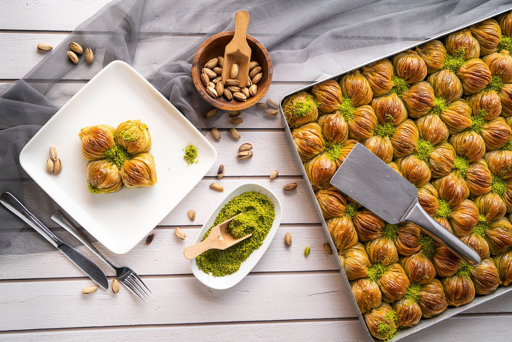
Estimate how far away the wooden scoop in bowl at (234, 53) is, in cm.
97.7
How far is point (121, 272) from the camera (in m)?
0.997
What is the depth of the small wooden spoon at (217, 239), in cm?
97.3
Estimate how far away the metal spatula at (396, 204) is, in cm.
96.5
